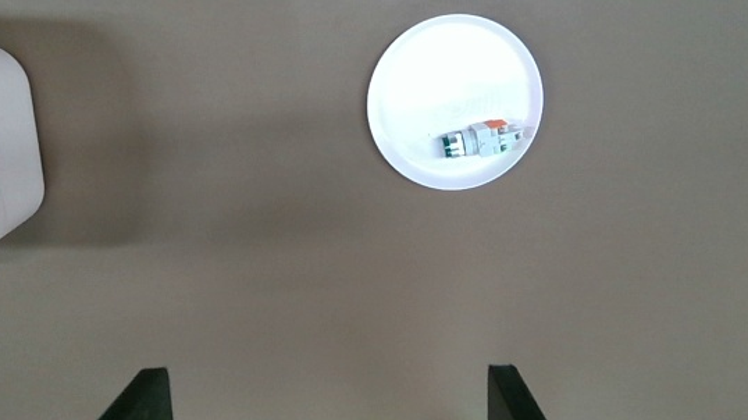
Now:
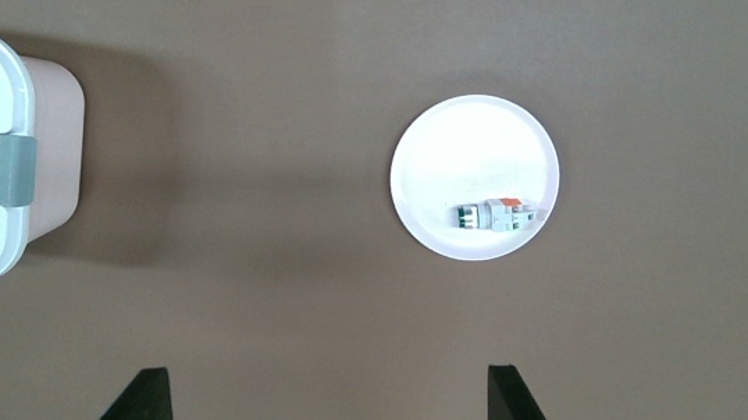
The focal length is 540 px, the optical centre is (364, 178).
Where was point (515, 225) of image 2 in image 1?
[502, 147]
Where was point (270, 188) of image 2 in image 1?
[244, 144]
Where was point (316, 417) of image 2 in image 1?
[328, 364]
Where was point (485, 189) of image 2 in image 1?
[468, 114]
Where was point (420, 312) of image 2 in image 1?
[417, 247]
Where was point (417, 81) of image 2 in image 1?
[382, 8]
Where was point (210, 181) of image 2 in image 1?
[180, 146]
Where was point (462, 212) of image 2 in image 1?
[447, 141]
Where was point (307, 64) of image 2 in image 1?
[262, 6]
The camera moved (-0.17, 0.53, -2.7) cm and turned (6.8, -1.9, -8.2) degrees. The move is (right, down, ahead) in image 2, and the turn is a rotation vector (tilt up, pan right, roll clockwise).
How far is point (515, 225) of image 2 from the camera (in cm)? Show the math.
Match in image 1: (502, 147)
Lens distortion: small
Without the rotation = (502, 147) rotated by (-6.8, 1.9, 8.2) degrees = (520, 233)
Parallax in y = 233 − 225 = 8 px, too small to triangulate
Depth ≈ 57.8 cm
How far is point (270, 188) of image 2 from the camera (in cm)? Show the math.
Match in image 1: (244, 144)
Lens distortion: small
Without the rotation = (244, 144) rotated by (-6.8, 1.9, 8.2) degrees = (264, 193)
Parallax in x = 264 − 270 = -6 px, too small to triangulate
Depth ≈ 62.5 cm
